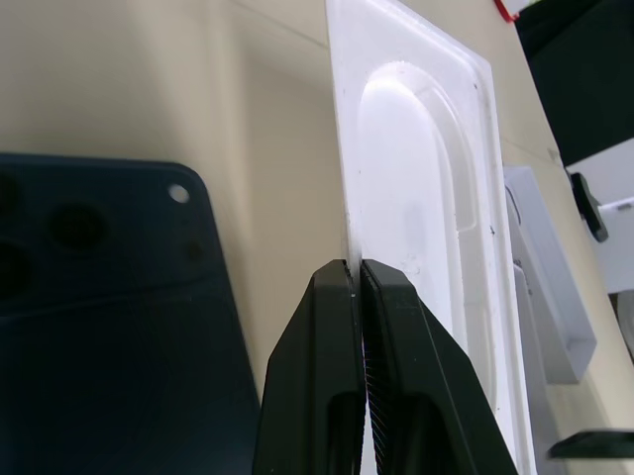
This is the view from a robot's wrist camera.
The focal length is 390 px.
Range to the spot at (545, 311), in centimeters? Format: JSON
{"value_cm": 31.5}
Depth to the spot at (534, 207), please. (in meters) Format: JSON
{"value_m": 0.374}
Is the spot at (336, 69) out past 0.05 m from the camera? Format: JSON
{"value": true}
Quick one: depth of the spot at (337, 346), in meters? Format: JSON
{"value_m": 0.064}
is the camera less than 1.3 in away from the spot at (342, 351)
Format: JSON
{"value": false}
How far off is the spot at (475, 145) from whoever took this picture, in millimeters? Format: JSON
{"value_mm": 167}
